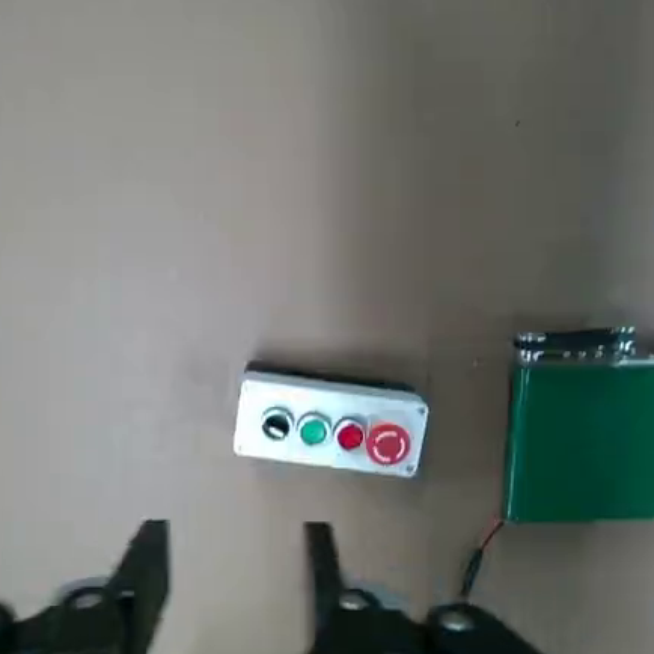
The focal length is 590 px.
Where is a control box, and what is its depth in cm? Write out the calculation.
Pixel: (294, 419)
Edges: (239, 412), (424, 435)
Size in the image = sqrt((424 - 239)**2 + (435 - 412)**2) = 186 px
Real size ~ 16.8 cm
Depth = focal length * real size / size in the image = 590 * 16.8 / 186 = 53.3 cm
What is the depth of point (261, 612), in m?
0.647
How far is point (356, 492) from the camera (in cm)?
61.4
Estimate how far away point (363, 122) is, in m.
0.532
